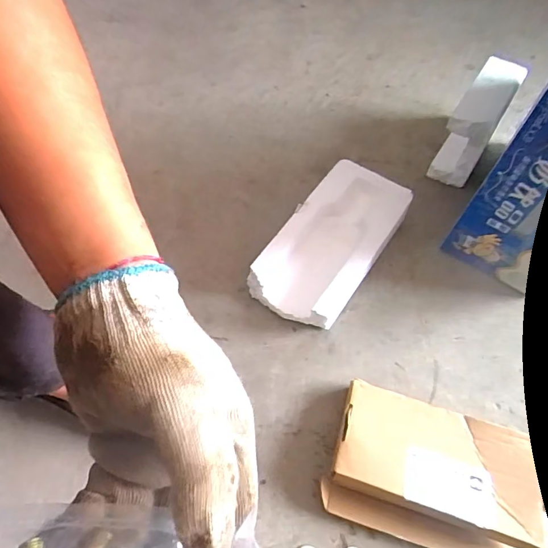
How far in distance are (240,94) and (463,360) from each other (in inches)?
20.73

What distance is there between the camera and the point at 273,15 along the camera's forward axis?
0.81 meters

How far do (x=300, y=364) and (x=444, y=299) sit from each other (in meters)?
0.20

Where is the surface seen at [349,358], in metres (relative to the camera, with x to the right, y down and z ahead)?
(0.087, 0.098, 0.495)

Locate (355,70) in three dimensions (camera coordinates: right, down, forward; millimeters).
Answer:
(142, -354, 746)

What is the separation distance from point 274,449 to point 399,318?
0.697 feet

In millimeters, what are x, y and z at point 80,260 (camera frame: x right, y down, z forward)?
(-93, -6, 207)

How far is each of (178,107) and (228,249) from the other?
289mm

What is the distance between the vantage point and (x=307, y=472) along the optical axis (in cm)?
44.0

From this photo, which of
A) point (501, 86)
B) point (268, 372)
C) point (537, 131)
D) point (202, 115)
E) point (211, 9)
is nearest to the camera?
point (537, 131)

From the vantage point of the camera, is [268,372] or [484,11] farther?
[484,11]

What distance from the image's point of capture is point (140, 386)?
174mm

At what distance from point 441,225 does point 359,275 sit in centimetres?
16.2

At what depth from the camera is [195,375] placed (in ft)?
0.59

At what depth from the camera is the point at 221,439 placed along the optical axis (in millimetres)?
175

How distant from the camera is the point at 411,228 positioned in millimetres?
589

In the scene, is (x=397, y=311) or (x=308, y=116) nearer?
(x=397, y=311)

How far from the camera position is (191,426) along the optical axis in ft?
0.56

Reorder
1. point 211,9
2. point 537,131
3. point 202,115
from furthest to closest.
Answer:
point 211,9
point 202,115
point 537,131

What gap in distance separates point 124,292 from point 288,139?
516 millimetres

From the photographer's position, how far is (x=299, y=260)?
521mm

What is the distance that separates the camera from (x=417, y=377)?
487 mm

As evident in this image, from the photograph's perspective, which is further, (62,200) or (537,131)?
(537,131)
